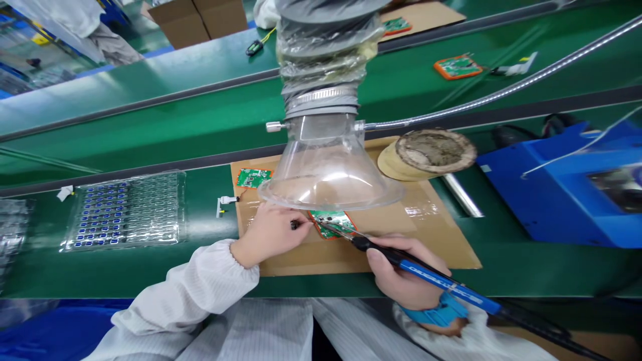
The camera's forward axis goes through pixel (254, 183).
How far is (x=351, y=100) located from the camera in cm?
15.8

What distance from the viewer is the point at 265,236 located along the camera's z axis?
235 millimetres

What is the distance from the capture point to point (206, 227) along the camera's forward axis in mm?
352

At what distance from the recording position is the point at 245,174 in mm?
353

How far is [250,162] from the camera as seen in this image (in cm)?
36.8

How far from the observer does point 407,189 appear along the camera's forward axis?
291mm

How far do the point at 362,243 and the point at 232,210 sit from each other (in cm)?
23.8

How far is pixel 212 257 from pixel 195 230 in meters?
0.140

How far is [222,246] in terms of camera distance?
25.8 cm

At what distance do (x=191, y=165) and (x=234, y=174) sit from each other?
13.0cm

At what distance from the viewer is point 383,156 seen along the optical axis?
29.4 centimetres

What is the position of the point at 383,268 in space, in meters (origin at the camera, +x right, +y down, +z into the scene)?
(0.155, 0.135, 0.191)

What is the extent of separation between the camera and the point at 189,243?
349 millimetres

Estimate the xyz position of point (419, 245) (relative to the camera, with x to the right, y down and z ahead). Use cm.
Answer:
(20.0, 10.0, 19.3)

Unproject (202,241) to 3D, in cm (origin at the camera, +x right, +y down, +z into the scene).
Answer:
(-11.1, 16.6, 34.2)
